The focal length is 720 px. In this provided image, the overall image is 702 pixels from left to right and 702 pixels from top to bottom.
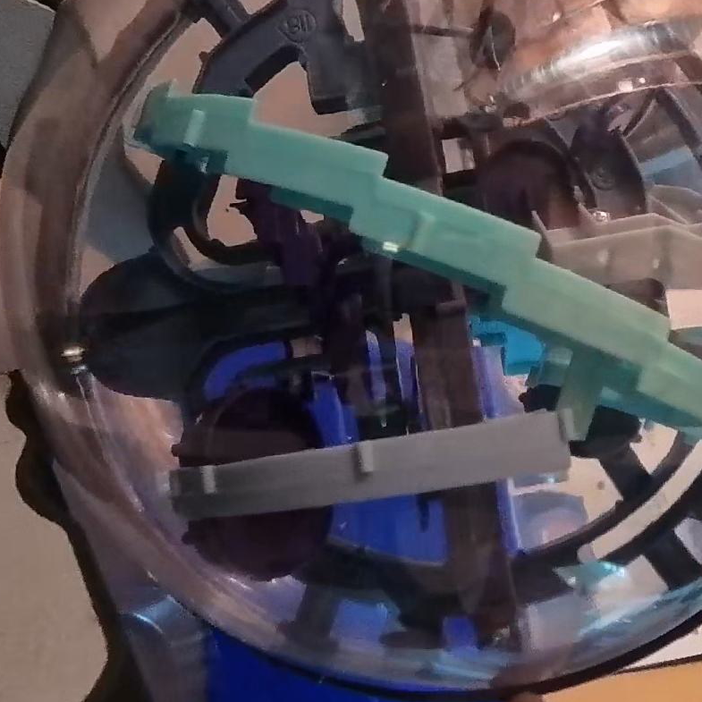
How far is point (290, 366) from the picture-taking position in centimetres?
10.6

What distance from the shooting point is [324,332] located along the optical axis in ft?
0.341

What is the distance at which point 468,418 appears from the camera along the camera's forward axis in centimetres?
9.6

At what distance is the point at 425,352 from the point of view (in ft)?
0.324

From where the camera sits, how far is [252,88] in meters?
0.108

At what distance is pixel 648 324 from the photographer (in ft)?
0.293

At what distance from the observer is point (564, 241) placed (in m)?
0.096
